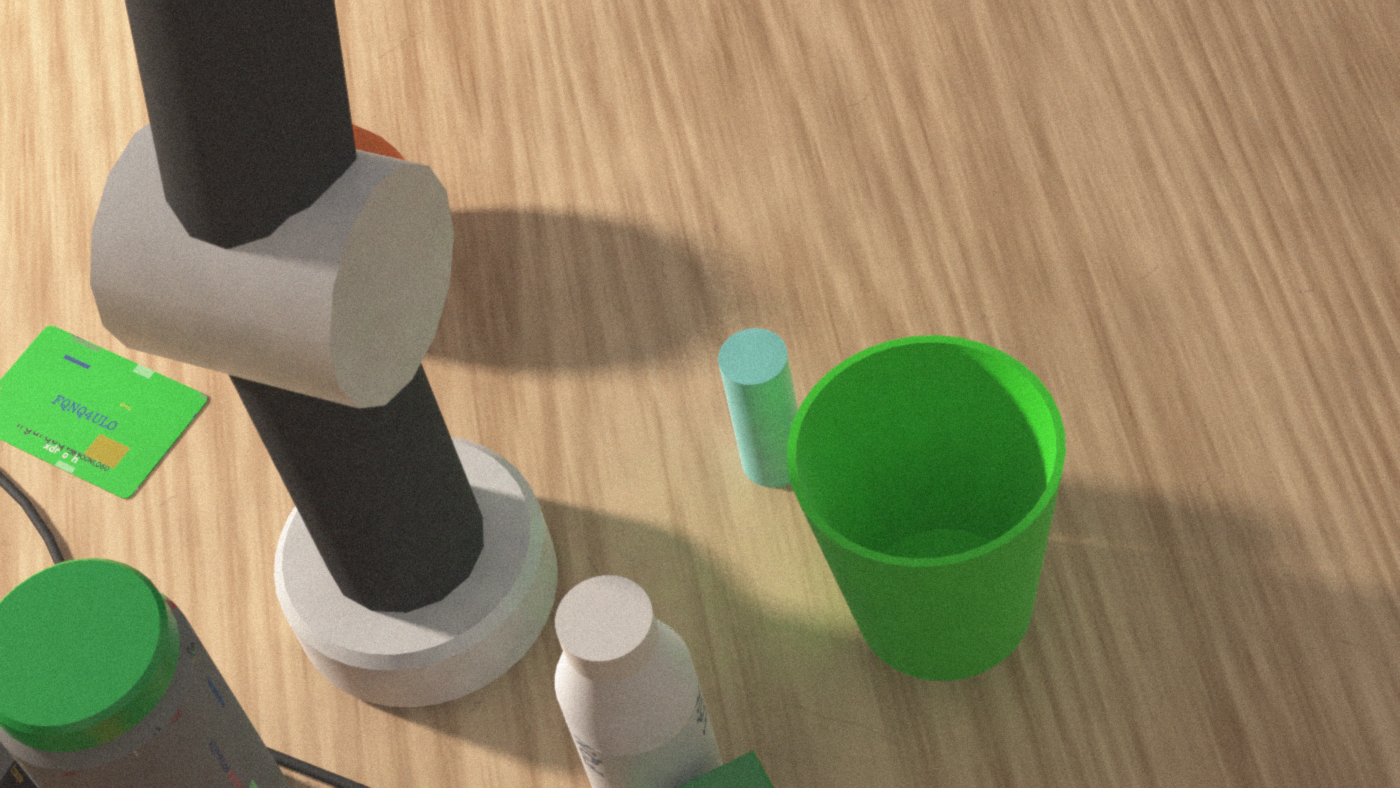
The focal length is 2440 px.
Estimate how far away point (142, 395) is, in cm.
96.8
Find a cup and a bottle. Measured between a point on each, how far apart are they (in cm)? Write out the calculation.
Cup: pixel (931, 490), depth ≈ 86.1 cm
Bottle: pixel (630, 690), depth ≈ 74.6 cm
Offset across the image ≈ 11.8 cm
Depth offset = 86.1 − 74.6 = 11.5 cm
Distance = √(offset across the image² + depth offset²) = √(11.8² + 11.5²) = 16.5 cm
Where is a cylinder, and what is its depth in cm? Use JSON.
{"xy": [759, 402], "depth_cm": 85.7}
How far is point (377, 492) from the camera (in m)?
0.793
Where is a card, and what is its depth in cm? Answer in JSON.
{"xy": [93, 411], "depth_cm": 96.7}
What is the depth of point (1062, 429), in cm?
78.0
